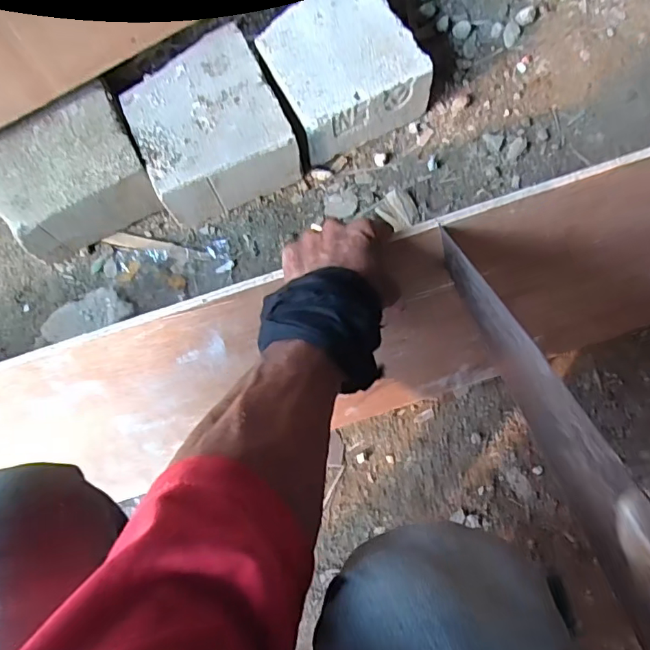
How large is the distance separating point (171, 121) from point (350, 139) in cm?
25.7

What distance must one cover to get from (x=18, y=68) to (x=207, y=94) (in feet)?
0.790

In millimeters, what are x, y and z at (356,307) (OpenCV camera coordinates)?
(23, -12, 367)

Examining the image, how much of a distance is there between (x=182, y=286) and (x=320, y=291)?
429 millimetres

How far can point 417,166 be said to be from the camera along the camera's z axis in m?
0.789

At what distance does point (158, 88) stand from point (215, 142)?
5.28 inches

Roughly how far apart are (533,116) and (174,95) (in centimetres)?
54.1

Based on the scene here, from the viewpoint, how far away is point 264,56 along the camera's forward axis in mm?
745

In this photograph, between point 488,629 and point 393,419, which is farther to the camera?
point 393,419

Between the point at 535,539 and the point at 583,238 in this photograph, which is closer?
the point at 583,238

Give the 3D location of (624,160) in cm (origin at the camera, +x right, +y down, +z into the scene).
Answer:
(26.9, -14.8, 46.5)

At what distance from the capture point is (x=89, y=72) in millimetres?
703

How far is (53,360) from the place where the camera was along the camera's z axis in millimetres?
458

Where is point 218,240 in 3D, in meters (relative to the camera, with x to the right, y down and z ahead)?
(-0.158, -0.126, 0.768)

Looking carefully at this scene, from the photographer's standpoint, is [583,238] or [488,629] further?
[583,238]

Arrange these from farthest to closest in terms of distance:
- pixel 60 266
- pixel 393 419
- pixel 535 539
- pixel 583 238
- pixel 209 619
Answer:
pixel 60 266
pixel 393 419
pixel 535 539
pixel 583 238
pixel 209 619

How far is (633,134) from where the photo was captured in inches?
29.19

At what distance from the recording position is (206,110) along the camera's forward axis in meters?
0.720

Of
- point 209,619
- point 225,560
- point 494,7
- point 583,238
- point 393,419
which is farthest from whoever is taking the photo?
point 494,7

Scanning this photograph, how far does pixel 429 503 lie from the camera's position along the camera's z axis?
61.8 cm

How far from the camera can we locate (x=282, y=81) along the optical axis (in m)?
0.731

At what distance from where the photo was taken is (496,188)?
2.508 feet

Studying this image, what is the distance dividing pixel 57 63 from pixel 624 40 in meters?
0.851
